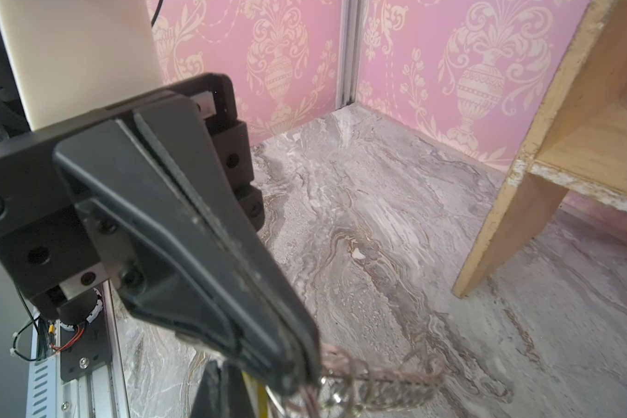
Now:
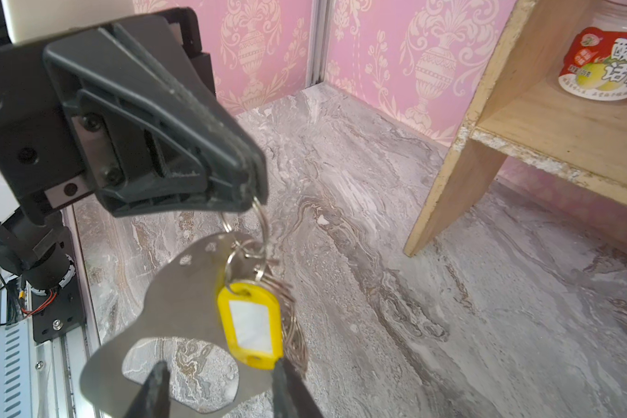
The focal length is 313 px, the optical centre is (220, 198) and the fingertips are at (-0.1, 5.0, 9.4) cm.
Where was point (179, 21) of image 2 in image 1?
[212, 89]
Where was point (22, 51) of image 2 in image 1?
[30, 152]
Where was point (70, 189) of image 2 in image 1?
[88, 278]
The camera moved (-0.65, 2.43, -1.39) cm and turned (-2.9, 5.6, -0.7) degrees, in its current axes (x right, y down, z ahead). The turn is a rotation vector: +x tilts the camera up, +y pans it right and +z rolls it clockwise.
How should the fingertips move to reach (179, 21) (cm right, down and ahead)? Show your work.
In image 1: (212, 89)
Lens distortion: small, but non-square pixels can throw off triangulation
Estimated depth ≈ 14.8 cm
Right of the camera ≈ -1.9 cm
Down from the camera ≈ -7.8 cm
From the fingertips = (right, down, depth) − fingertips = (-1.9, -7.8, 14.8) − (-0.1, 5.0, 9.4) = (-1.8, -12.8, 5.4) cm
Between the fingers? no
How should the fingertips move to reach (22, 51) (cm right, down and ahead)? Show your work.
In image 1: (30, 152)
Lens distortion: small, but non-square pixels can throw off triangulation
Estimated depth ≈ 10.0 cm
Right of the camera ≈ -6.4 cm
Down from the camera ≈ -4.4 cm
From the fingertips = (right, down, depth) − fingertips = (-6.4, -4.4, 10.0) − (-0.1, 5.0, 9.4) = (-6.3, -9.4, 0.6) cm
Between the fingers? no
